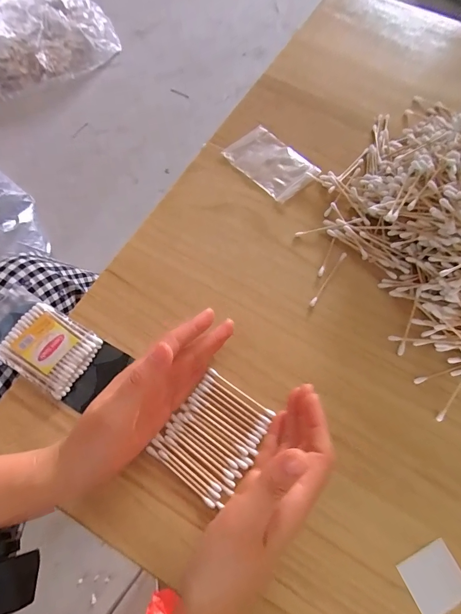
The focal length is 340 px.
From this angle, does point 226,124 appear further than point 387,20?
No

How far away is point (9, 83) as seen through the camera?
3.697 feet

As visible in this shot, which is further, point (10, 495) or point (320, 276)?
point (320, 276)

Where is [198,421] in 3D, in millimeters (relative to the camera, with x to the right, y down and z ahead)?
(-27, 97, 293)

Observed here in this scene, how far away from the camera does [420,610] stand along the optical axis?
0.821ft

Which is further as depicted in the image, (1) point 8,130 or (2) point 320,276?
(1) point 8,130

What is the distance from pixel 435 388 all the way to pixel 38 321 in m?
0.363

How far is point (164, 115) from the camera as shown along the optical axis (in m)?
1.092

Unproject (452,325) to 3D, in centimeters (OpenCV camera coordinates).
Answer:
(20.2, 1.7, 31.3)

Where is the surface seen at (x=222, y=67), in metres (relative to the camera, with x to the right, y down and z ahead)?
(-0.028, -0.842, 1.211)

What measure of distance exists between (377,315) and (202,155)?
261mm

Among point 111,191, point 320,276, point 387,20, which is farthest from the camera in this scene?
point 111,191

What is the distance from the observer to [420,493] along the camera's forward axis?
278 mm

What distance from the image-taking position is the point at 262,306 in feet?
1.096

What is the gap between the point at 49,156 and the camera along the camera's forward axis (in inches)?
41.42

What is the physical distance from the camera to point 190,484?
0.907 feet

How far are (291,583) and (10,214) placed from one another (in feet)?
3.055

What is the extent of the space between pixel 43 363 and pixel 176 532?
177 millimetres

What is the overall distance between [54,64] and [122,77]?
0.210m

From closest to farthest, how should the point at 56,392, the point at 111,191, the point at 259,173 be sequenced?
1. the point at 56,392
2. the point at 259,173
3. the point at 111,191

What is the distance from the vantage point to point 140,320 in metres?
0.332

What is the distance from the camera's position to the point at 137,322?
33.0cm

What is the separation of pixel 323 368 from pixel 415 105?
36.2 cm
